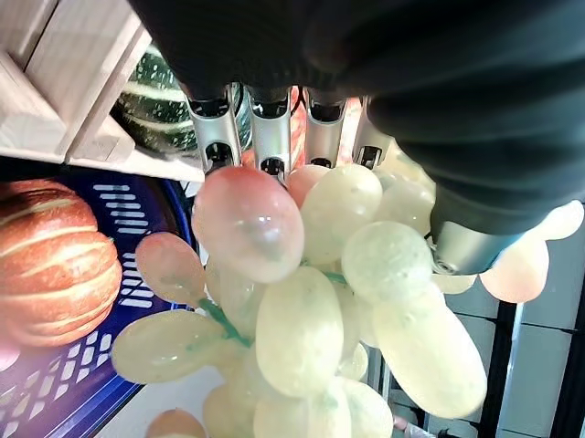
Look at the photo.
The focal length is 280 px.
From this vantage point, how far off is pixel (x=409, y=370)? Tell me briefly. Maybe 8.6 cm.
camera distance: pixel (x=67, y=99) less than pixel (x=302, y=366)? No.
Judging from the image, how far is pixel (x=302, y=366) from pixel (x=488, y=229)? Tell me briefly. Straight line: 6.4 cm.
